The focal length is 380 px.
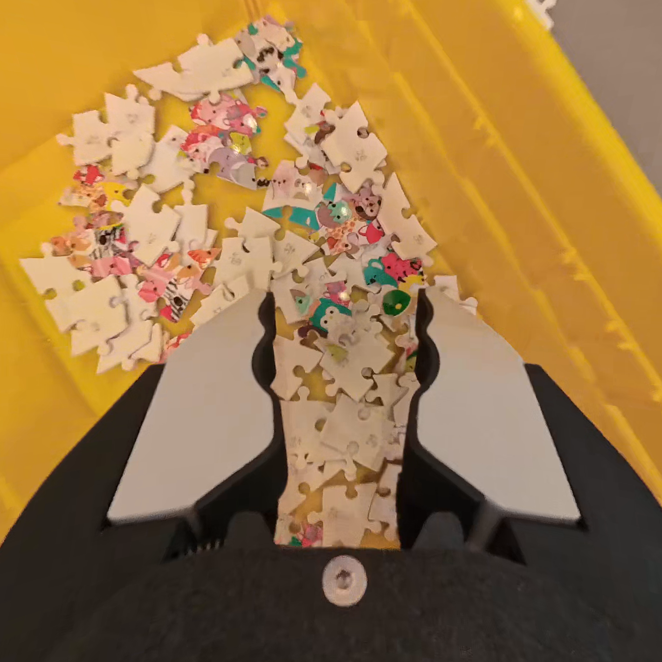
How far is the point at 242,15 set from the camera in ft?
0.592

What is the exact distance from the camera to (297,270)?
180mm

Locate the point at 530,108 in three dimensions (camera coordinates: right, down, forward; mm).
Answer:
(50, -55, 89)

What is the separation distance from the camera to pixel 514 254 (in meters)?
0.127

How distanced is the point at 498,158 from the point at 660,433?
0.321ft

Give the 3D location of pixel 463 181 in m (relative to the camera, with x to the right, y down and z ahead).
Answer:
(0.048, -0.054, 0.130)

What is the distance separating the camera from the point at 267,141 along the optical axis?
7.18 inches

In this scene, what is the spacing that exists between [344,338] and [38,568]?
130mm

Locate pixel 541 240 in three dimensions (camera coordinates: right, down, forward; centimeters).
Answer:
(6.5, -2.8, 11.0)

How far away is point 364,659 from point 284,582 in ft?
0.042

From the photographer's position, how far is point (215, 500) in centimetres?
6.5

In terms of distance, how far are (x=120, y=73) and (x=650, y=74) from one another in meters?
0.256

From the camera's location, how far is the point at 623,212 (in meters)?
0.082

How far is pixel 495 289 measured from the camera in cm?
15.0

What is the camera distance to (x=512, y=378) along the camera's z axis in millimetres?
85

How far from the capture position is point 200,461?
0.071 meters

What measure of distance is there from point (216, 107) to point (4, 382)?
0.150 meters
